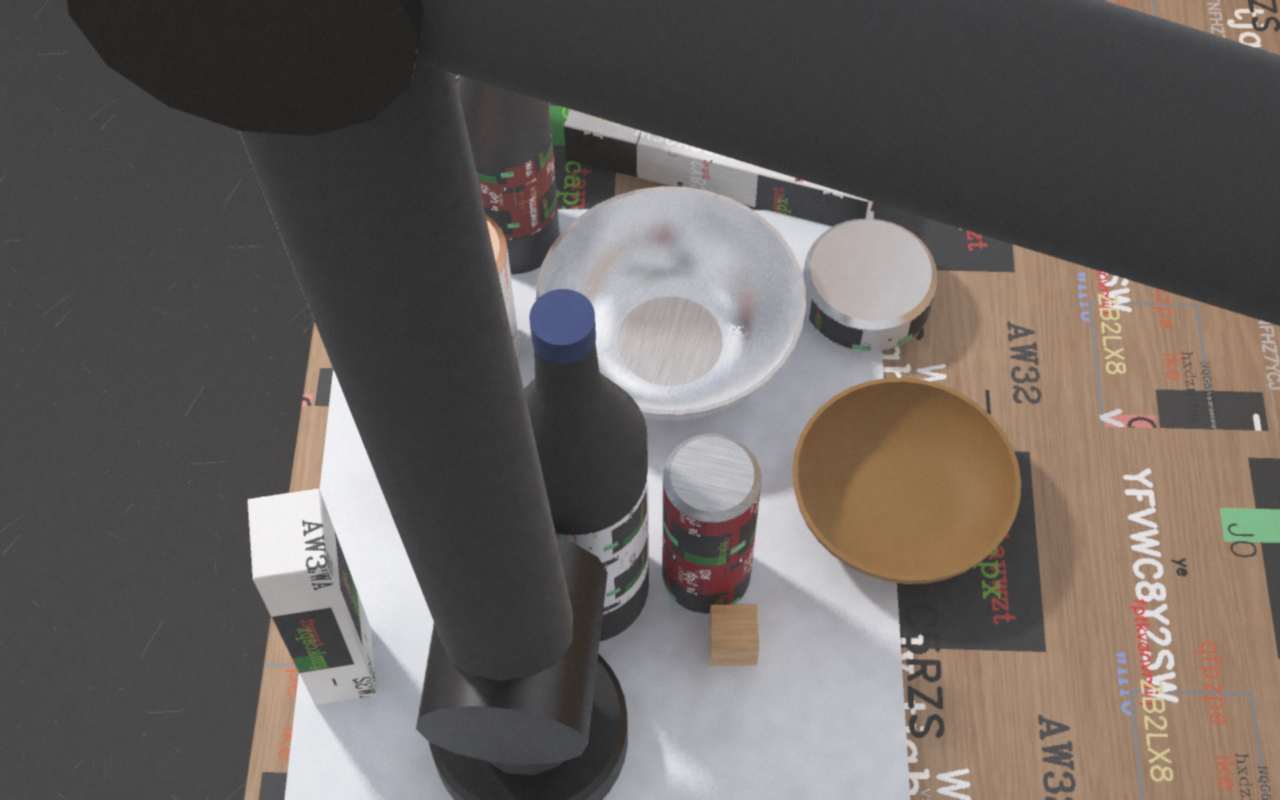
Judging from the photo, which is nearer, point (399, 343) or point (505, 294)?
point (399, 343)

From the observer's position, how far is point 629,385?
1.125 meters

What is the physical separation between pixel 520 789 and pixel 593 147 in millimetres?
447

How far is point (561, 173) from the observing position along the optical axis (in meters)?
1.217

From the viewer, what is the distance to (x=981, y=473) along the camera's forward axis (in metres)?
1.084

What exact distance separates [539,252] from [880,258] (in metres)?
0.221

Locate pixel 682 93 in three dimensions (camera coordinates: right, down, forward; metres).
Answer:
(0.010, -0.074, 0.431)

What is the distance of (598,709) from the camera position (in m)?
0.989

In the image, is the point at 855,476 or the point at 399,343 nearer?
the point at 399,343

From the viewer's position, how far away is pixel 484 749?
89.5cm

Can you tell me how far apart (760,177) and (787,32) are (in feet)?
2.466

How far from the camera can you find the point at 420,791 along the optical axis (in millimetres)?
1003

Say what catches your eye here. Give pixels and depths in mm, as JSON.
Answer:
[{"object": "box", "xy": [312, 595], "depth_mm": 898}, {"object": "can", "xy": [869, 284], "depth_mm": 1126}]

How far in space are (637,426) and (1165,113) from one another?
0.492 meters

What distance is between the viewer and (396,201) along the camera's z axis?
1.695 ft

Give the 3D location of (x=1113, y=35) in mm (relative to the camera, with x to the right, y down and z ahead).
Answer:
(114, -88, 428)

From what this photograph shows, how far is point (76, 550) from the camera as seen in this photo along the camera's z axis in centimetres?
188.5

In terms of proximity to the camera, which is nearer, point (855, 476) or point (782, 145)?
point (782, 145)
